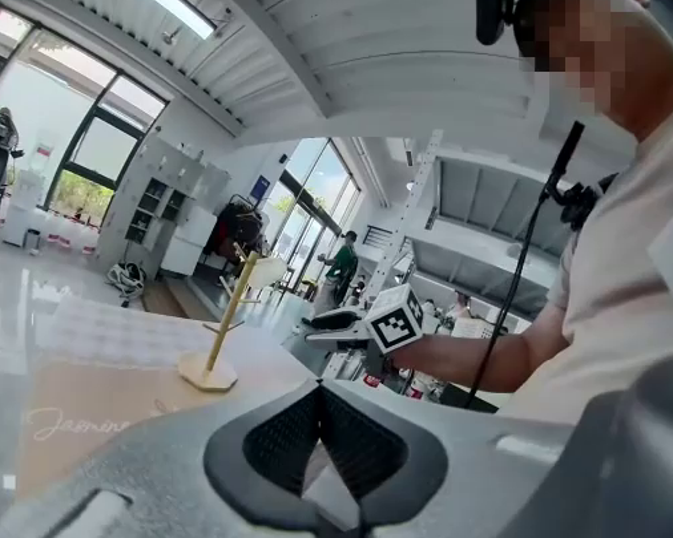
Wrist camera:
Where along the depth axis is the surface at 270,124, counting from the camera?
Approx. 96.4 inches.
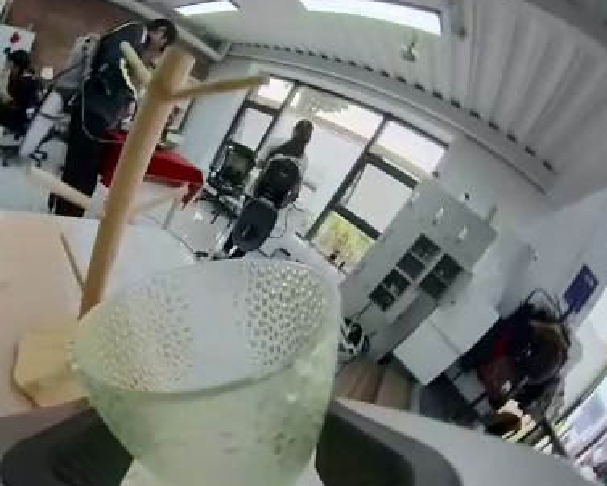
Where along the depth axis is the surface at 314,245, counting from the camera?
Approx. 142.6 inches.
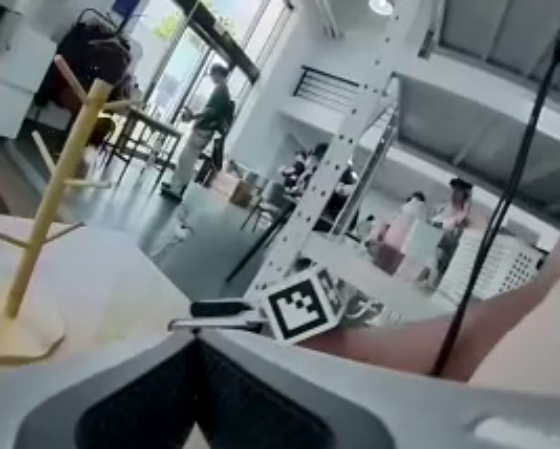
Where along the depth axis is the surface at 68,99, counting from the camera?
Approx. 90.4 inches.
